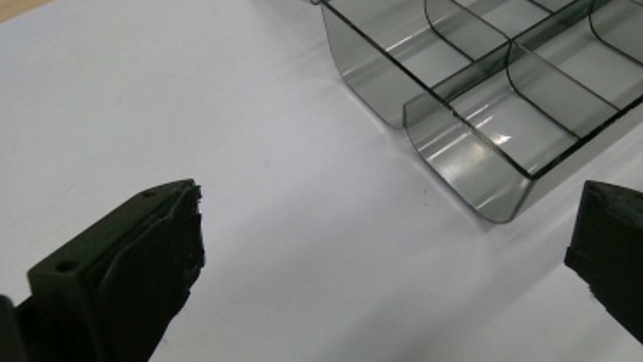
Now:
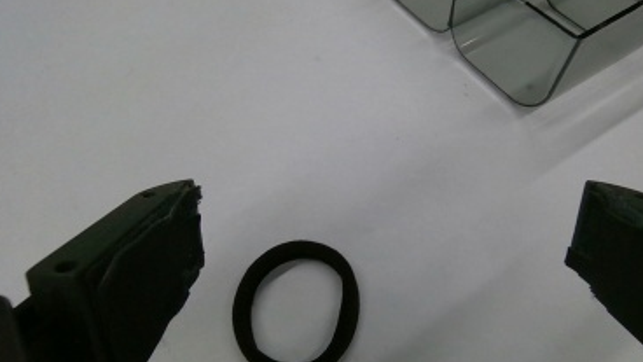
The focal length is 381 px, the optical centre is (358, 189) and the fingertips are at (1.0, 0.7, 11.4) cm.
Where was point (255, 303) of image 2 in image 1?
out of view
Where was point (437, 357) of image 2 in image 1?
out of view
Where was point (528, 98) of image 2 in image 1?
[493, 215]
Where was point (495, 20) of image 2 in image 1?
[446, 126]
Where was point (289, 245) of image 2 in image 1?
out of view
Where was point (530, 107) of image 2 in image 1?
[495, 224]
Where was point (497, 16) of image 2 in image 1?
[446, 122]
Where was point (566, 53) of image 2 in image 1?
[523, 189]
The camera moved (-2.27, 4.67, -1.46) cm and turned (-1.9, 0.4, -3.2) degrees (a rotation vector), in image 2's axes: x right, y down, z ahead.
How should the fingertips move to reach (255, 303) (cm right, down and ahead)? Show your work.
In image 1: out of view, so can't triangulate
Depth by eye ~ 13.9 cm
Right of the camera = (x - centre x) * depth / focal length = (255 - 358) * 13.9 / 381 = -3.8 cm
Down from the camera = (y - centre y) * depth / focal length = (303 - 189) * 13.9 / 381 = 4.2 cm
Offset = (right, down, depth) - fingertips = (-3.8, 4.2, 13.9) - (1.0, 0.7, 11.4) = (-4.8, 3.5, 2.5) cm
Would closing now pinch that exact spot? no
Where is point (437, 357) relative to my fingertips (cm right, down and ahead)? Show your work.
In image 1: out of view, so can't triangulate
Depth by eye ~ 12.6 cm
Right of the camera = (x - centre x) * depth / focal length = (437 - 358) * 12.6 / 381 = 2.6 cm
Down from the camera = (y - centre y) * depth / focal length = (357 - 189) * 12.6 / 381 = 5.6 cm
Offset = (right, down, depth) - fingertips = (2.6, 5.6, 12.6) - (1.0, 0.7, 11.4) = (1.6, 4.9, 1.2) cm
Would closing now pinch that exact spot? no
